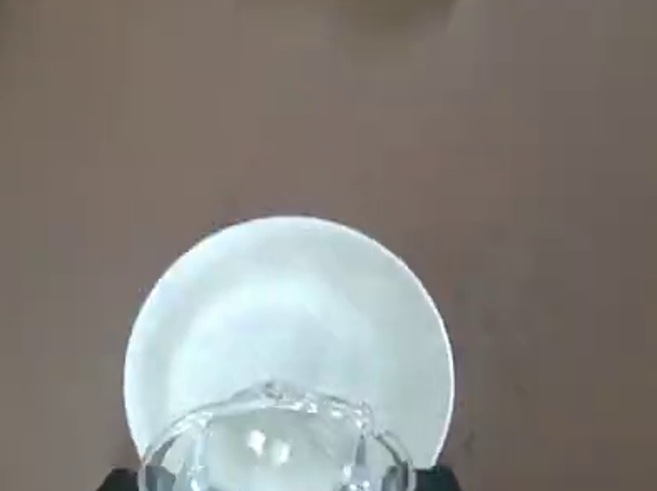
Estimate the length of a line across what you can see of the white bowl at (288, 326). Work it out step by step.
True size ~ 11.6 cm
Edge pixels: (130, 332), (449, 345)
Apparent size = sqrt((449 - 130)**2 + (345 - 332)**2) = 319 px
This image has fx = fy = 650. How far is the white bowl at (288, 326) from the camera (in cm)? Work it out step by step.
Depth = focal length * true size / apparent size = 650 * 11.6 / 319 = 23.6 cm
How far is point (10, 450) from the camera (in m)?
0.258
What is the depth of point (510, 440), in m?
0.285
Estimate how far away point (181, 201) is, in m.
0.291
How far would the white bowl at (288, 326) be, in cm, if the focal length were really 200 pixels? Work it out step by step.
Depth = focal length * true size / apparent size = 200 * 11.6 / 319 = 7.3 cm
